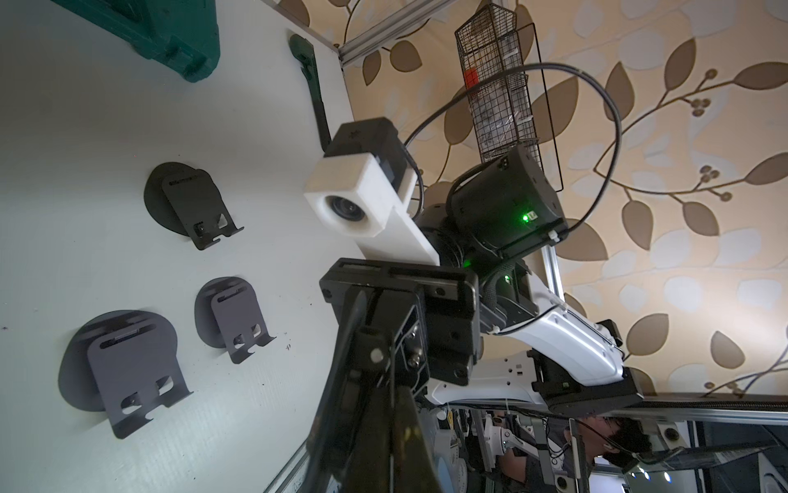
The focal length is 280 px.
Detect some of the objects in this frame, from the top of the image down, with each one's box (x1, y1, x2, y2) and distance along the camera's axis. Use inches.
dark green tool: [53, 0, 220, 83], 12.3 in
black wire basket: [455, 4, 543, 170], 24.8 in
dark green tool: [289, 34, 331, 152], 22.4 in
gray metal bracket: [161, 169, 244, 250], 13.0 in
gray metal bracket: [195, 277, 275, 364], 13.4 in
gray metal bracket: [87, 317, 191, 439], 10.0 in

